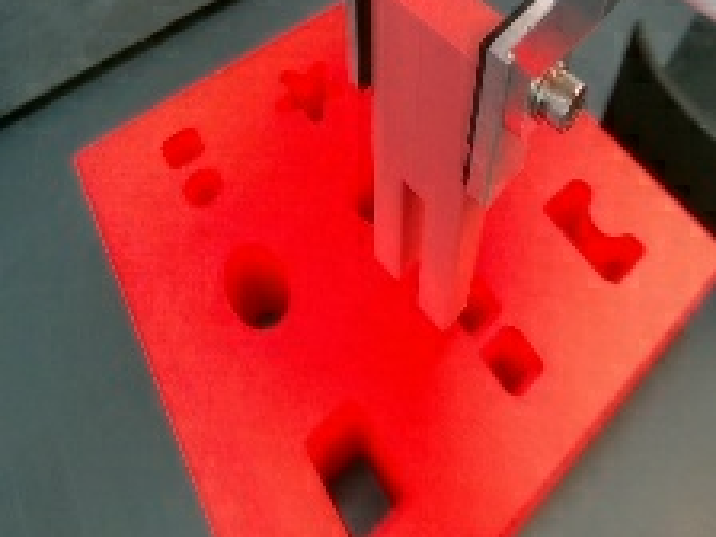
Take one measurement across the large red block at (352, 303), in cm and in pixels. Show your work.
Physical span ≈ 23.1 cm
Endpoints: (155, 111), (544, 490)
Apparent span = √((544 − 155)² + (490 − 111)²) = 543 px
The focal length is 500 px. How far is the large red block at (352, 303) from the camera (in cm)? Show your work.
Distance = focal length × physical span / apparent span = 500 × 23.1 / 543 = 21.3 cm
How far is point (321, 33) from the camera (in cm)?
29.7
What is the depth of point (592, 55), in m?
0.367
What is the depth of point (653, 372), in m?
0.255
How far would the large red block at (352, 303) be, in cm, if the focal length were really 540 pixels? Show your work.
Distance = focal length × physical span / apparent span = 540 × 23.1 / 543 = 23.0 cm
